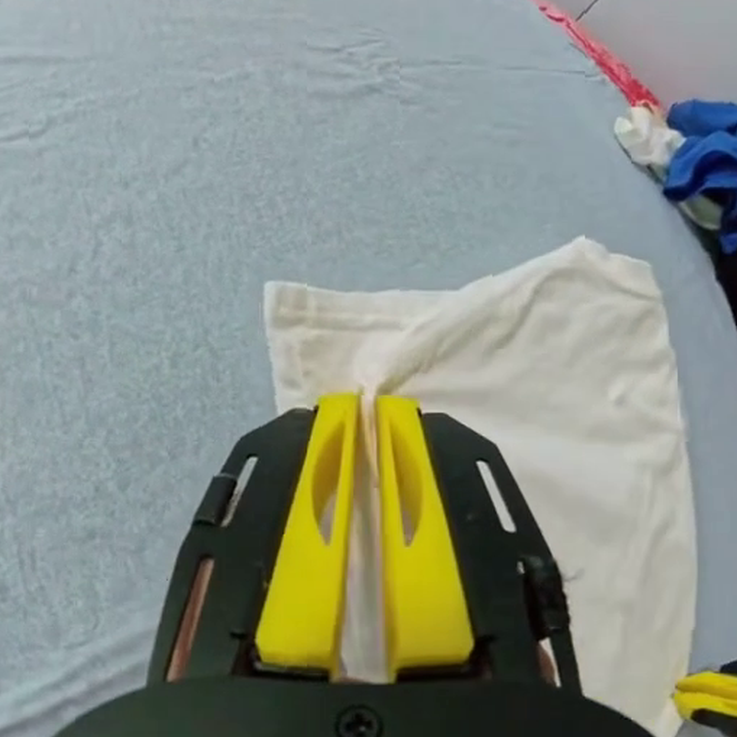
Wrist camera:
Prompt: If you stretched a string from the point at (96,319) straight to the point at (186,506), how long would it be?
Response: Just about 4.1 inches.

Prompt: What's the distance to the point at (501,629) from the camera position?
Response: Looks like 2.3 inches.

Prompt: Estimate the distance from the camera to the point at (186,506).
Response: 6.8 inches.

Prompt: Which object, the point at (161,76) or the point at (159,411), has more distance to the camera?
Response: My answer is the point at (161,76).

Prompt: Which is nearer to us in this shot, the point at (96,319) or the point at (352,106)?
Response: The point at (96,319) is closer.

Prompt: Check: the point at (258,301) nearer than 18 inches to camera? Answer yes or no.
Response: yes

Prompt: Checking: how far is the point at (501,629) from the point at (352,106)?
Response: ~13.6 inches

